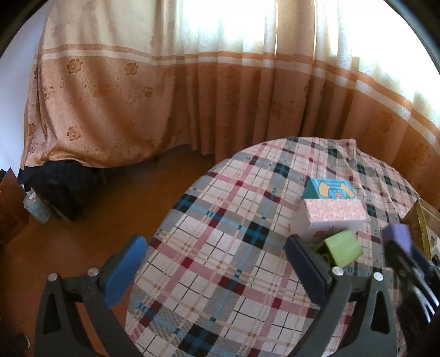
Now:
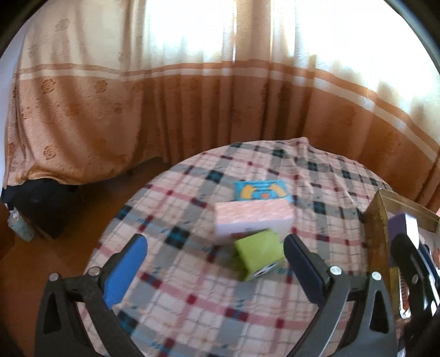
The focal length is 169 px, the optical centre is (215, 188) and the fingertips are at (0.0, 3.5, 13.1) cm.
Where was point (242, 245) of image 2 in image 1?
[330, 243]
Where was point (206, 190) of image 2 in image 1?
[276, 184]
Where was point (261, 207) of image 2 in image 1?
[343, 206]
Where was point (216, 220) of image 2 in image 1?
[311, 218]
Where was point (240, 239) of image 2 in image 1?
[328, 237]
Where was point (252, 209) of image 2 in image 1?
[337, 207]
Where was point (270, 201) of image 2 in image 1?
[348, 201]
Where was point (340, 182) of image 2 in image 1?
[384, 188]
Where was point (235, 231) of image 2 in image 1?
[322, 229]
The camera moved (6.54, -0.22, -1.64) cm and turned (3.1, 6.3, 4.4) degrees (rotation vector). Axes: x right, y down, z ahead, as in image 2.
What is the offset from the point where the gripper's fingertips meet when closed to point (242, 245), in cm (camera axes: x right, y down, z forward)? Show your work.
Match in image 1: (330, 243)
Lens distortion: too large to triangulate
Estimated depth ≈ 13.7 cm
Right of the camera ≈ 2.3 cm
Down from the camera ≈ 4.8 cm
Offset = (right, down, depth) - fingertips = (2.3, 4.8, 13.7) - (0.0, 3.5, 13.1) = (2.3, 1.3, 0.6) cm
Between the fingers? maybe
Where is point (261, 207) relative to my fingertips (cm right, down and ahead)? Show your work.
Match in image 1: (343, 206)
Lens distortion: too large to triangulate
Estimated depth ≈ 15.5 cm
Right of the camera = (x - centre x) · depth / focal length = (261 - 215) · 15.5 / 169 = 4.2 cm
Down from the camera = (y - centre y) · depth / focal length = (207 - 188) · 15.5 / 169 = 1.7 cm
Offset = (right, down, depth) - fingertips = (4.2, 1.7, 15.5) - (0.0, 3.5, 13.1) = (4.2, -1.8, 2.4) cm
Between the fingers? no
